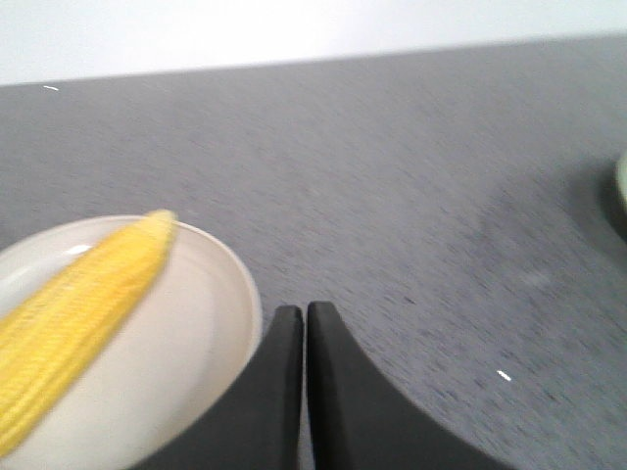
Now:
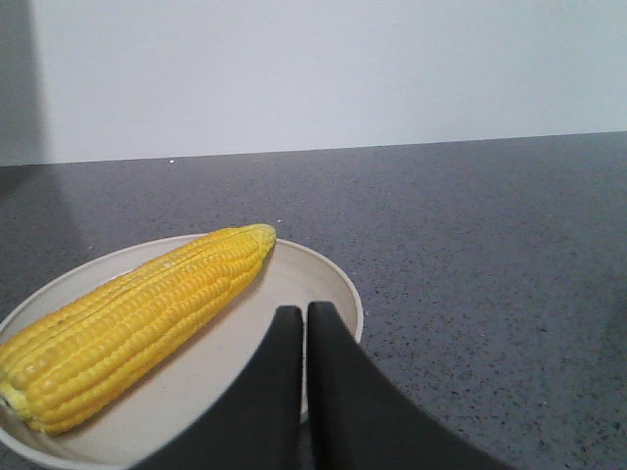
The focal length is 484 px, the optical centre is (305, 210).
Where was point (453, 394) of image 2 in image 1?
hidden
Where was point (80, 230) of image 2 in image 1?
out of view
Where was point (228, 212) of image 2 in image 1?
[125, 168]
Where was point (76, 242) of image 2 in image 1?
out of view
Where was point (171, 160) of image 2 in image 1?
[48, 85]
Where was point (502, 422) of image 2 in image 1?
hidden
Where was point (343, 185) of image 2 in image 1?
[243, 125]
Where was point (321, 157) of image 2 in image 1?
[221, 82]
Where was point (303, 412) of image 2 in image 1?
on the gripper
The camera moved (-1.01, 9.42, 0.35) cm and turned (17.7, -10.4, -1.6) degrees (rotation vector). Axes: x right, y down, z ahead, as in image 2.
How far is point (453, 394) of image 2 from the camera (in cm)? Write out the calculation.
Same point in image 1: hidden, so can't triangulate
Depth by eye: about 23.9 cm
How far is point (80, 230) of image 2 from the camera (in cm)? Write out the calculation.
Same point in image 1: out of view, so can't triangulate
Depth by eye: about 41.9 cm
